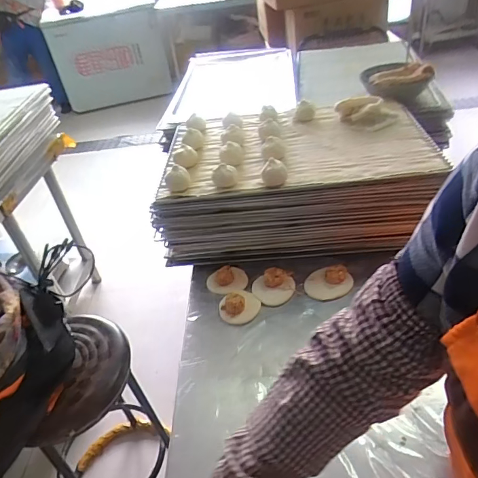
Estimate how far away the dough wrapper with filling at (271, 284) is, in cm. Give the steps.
Opposite edges: (251, 287), (295, 287)
True span ≈ 9.1 cm
Span in pixels = 295 - 251 = 44 px
Focal length ≈ 420 px
Depth = focal length · true span / span in pixels = 420 · 9.1 / 44 = 86.9 cm
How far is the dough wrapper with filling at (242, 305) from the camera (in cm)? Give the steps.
Opposite edges: (218, 307), (261, 307)
True span ≈ 8.4 cm
Span in pixels = 261 - 218 = 43 px
Depth = focal length · true span / span in pixels = 420 · 8.4 / 43 = 82.0 cm
